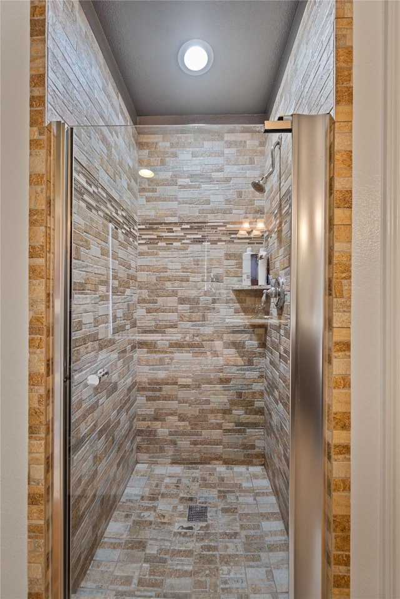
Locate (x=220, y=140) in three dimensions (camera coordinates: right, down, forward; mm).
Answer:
(74, -581, 1311)

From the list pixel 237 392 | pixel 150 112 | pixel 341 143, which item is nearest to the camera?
pixel 341 143

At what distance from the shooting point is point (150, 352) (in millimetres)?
1382

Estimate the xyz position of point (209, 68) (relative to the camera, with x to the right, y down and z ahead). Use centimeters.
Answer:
(6, -134, 207)

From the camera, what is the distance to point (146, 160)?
4.37ft

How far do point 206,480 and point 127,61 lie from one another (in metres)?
2.19

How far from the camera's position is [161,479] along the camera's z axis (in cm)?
137

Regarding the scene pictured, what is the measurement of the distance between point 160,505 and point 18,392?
0.67 m

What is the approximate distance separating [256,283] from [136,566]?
3.70 feet

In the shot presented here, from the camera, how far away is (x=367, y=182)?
115 centimetres

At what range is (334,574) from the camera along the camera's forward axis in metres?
1.15

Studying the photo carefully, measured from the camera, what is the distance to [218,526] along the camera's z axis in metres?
1.33

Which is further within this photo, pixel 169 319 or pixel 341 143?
pixel 169 319

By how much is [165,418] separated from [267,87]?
208 centimetres

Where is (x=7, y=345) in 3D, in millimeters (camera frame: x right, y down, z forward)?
(-646, 154, 1206)

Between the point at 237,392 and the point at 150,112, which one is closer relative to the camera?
the point at 237,392

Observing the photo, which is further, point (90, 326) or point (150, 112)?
point (150, 112)

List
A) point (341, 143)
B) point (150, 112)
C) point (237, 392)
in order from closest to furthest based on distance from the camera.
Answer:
point (341, 143) < point (237, 392) < point (150, 112)

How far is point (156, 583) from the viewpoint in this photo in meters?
1.29

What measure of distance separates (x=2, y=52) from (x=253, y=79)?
4.92 ft

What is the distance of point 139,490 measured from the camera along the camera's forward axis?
4.51 ft

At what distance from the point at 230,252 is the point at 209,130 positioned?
45cm

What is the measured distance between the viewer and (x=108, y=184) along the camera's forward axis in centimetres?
137
